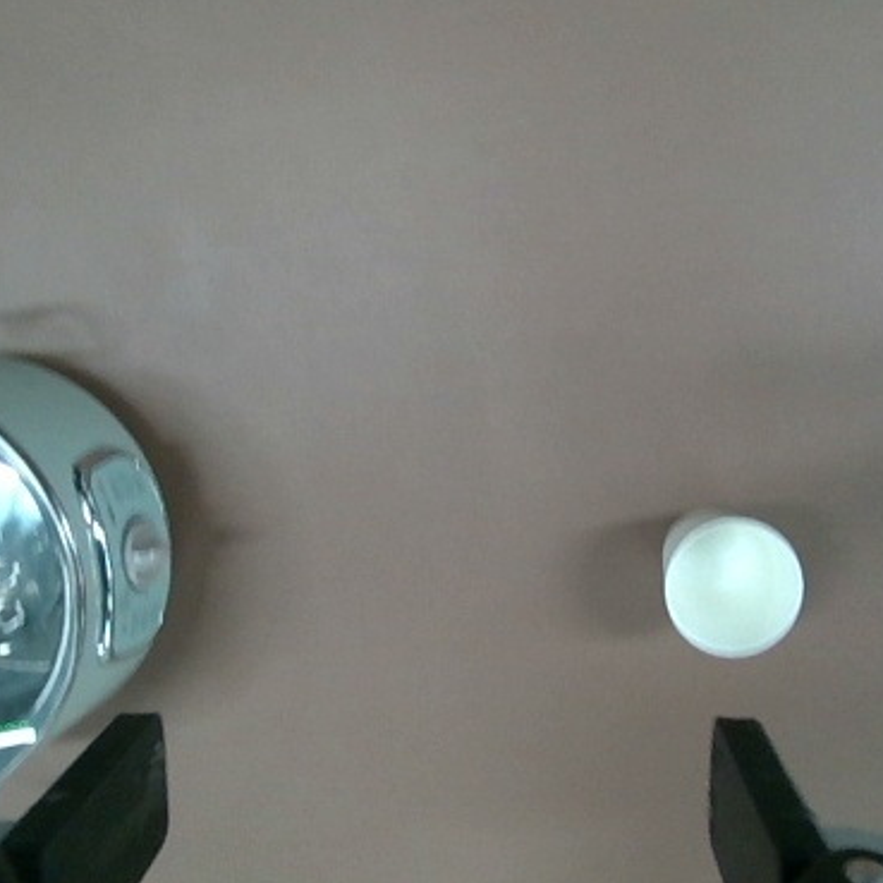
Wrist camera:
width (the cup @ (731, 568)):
7.5 cm
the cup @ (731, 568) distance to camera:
51.9 cm
